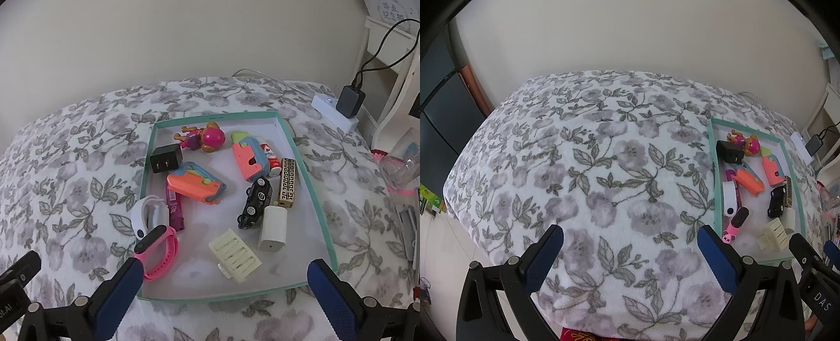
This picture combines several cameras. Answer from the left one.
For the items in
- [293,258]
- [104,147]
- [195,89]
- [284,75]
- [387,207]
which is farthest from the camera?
[284,75]

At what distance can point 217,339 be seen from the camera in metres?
0.157

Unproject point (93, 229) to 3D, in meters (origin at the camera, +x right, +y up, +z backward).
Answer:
(-0.183, -0.083, -0.259)

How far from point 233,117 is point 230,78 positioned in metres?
0.221

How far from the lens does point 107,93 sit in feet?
1.887

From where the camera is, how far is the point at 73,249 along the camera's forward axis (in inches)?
9.36

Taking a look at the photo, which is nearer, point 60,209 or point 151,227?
point 151,227

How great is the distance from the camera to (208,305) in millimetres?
185

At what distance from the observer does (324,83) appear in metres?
0.514

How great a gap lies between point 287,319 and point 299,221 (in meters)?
0.128

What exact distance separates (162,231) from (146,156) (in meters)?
0.139

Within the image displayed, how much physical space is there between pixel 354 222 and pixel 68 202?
0.483m

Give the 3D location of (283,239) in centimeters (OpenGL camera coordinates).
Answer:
(7.6, -7.0, -18.6)

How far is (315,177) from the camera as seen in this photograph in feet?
0.932

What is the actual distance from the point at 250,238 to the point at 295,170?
0.127m

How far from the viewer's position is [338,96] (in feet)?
1.750

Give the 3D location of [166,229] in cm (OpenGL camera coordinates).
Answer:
(-4.8, -6.2, -20.4)

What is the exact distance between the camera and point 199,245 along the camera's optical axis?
0.758ft

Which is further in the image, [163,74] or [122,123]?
[163,74]

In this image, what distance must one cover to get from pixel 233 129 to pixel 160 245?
23.7 cm

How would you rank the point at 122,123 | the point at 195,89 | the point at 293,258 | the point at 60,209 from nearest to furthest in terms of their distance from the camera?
the point at 293,258 → the point at 60,209 → the point at 122,123 → the point at 195,89

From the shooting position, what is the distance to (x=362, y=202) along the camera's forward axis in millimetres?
247

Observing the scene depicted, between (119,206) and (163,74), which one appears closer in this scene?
(119,206)
